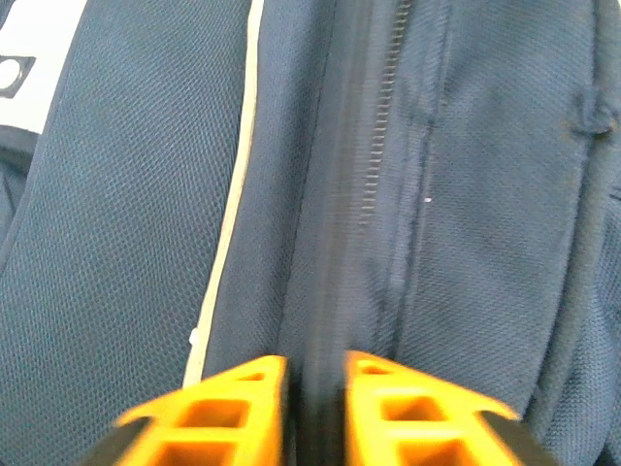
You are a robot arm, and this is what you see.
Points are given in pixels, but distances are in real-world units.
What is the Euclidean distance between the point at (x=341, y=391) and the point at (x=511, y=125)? 2.9 inches.
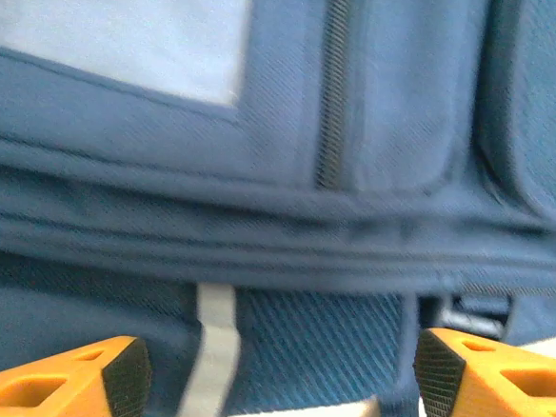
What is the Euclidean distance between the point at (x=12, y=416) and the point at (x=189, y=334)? 1.7 inches.
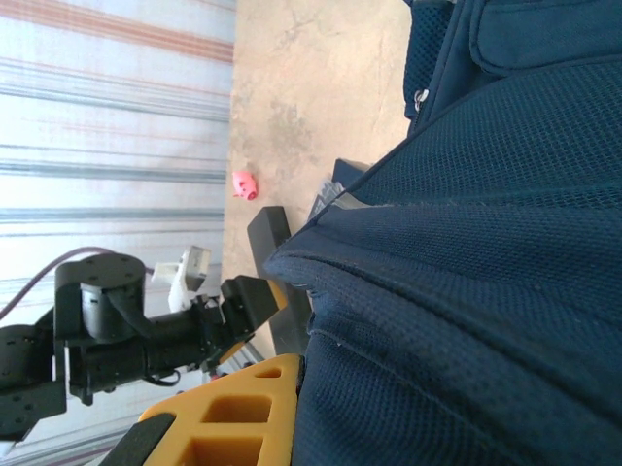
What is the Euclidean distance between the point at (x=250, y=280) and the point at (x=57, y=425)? 22.7 inches.
